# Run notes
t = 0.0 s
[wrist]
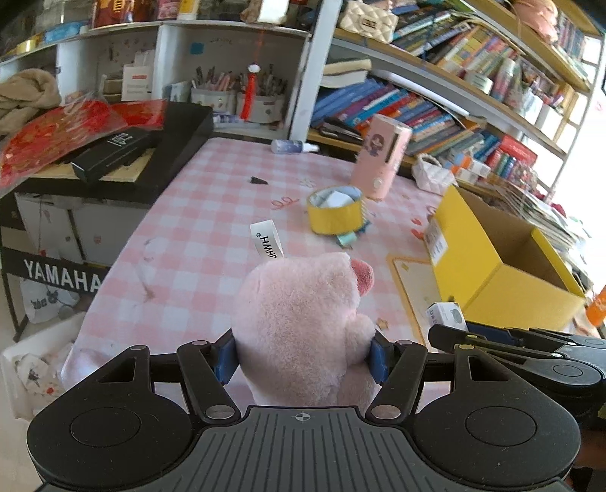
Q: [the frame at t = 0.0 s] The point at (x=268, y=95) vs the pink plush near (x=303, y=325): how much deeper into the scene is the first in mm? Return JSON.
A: {"result_mm": 625}
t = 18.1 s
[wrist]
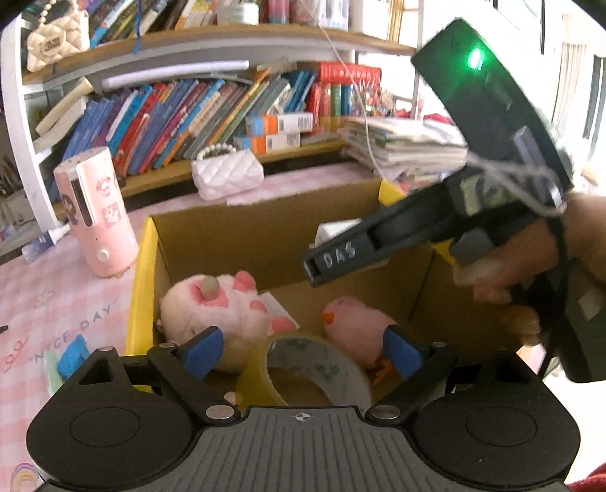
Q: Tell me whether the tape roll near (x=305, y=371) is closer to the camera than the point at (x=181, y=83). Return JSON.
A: {"result": true}
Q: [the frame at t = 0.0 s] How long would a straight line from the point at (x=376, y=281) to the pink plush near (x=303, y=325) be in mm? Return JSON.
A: {"result_mm": 278}
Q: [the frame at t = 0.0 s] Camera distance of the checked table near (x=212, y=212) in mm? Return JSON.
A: {"result_mm": 401}
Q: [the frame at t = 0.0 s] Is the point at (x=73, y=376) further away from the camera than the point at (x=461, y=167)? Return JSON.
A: {"result": false}
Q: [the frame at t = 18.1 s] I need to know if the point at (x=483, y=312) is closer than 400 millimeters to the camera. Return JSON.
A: {"result": true}
